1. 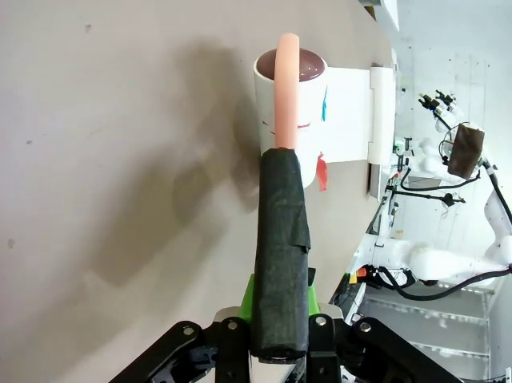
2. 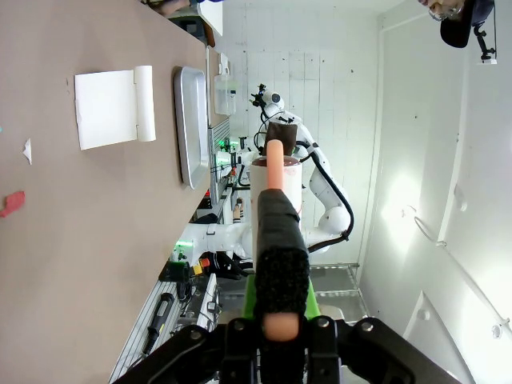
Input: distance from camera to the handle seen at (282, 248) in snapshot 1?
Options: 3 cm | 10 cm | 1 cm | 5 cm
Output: 10 cm
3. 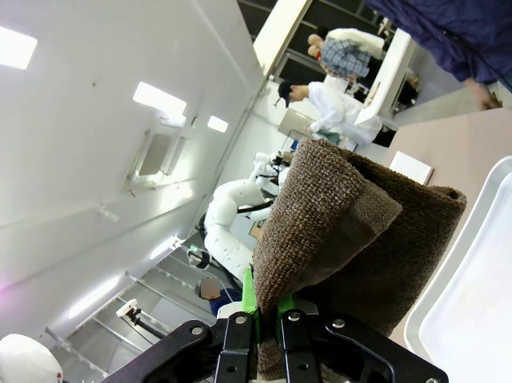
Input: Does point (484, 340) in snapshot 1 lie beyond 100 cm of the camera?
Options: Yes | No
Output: Yes
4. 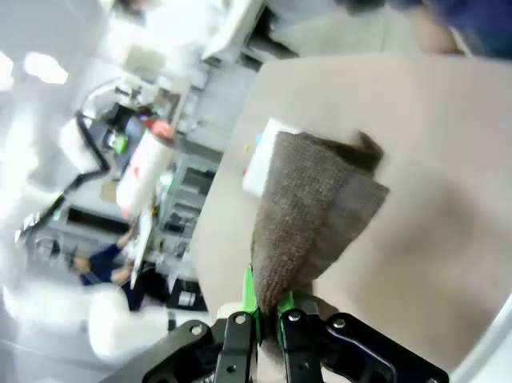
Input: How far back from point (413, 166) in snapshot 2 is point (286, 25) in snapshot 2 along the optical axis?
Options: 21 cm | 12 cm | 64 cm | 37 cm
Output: 64 cm
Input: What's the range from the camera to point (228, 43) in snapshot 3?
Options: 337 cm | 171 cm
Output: 337 cm
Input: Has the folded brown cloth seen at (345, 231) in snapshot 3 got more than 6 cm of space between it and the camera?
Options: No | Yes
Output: Yes
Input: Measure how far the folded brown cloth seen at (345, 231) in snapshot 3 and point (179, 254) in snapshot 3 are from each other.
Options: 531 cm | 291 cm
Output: 531 cm
